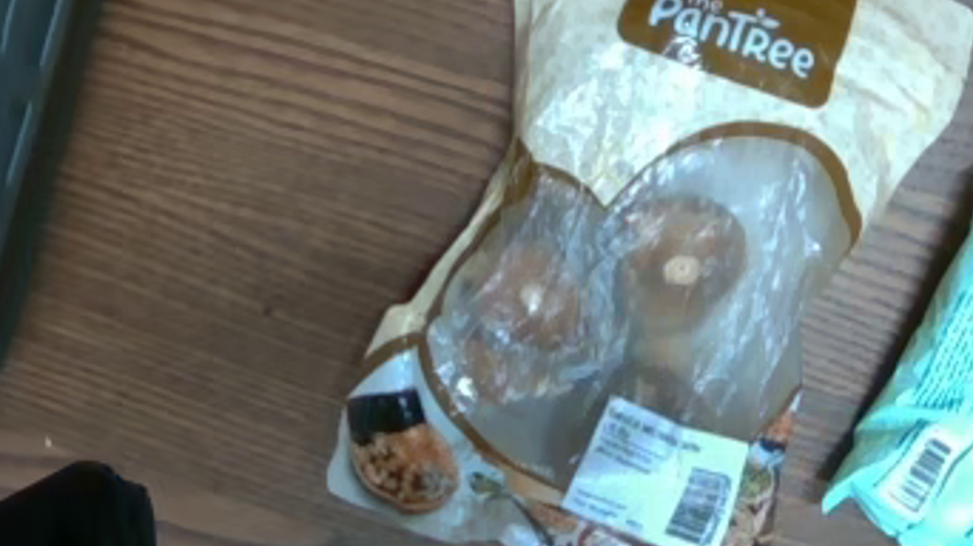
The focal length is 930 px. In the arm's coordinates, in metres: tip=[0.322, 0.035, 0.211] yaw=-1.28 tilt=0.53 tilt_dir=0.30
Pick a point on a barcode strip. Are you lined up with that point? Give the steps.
Barcode strip: at (695, 521)
Where the gripper would land: (579, 350)
Gap right in the image ≈ 0.035 m
Gap up in the image ≈ -0.050 m
Image right, in the arm's axes = (cos(yaw), sin(yaw)) = (cos(-1.28), sin(-1.28)) = (0.287, -0.958)
Image up, in the arm's axes = (-sin(yaw), cos(yaw)) = (0.958, 0.287)
Move = gap right × image right + gap up × image up = 0.035 × (0.287, -0.958) + (-0.050) × (0.958, 0.287) = (-0.038, -0.048) m
Goal = tip + move = (0.322, 0.035) + (-0.038, -0.048) = (0.284, -0.013) m
Length of the move = √((-0.038)² + (-0.048)²) = 0.061 m
Lined up (within 0.02 m)? 0.061 ≥ 0.02, so no
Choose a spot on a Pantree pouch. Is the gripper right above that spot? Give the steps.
Pantree pouch: at (567, 422)
Where the gripper would land: (579, 350)
Gap right in the image ≈ -0.003 m
Gap up in the image ≈ -0.021 m
Image right, in the arm's axes = (cos(yaw), sin(yaw)) = (cos(-1.28), sin(-1.28)) = (0.287, -0.958)
Image up, in the arm's axes = (-sin(yaw), cos(yaw)) = (0.958, 0.287)
Move = gap right × image right + gap up × image up = -0.003 × (0.287, -0.958) + (-0.021) × (0.958, 0.287) = (-0.021, -0.003) m
Goal = tip + move = (0.322, 0.035) + (-0.021, -0.003) = (0.301, 0.032) m
Length of the move = √((-0.021)² + (-0.003)²) = 0.021 m
Lined up (within 0.02 m)? 0.021 ≥ 0.02, so no
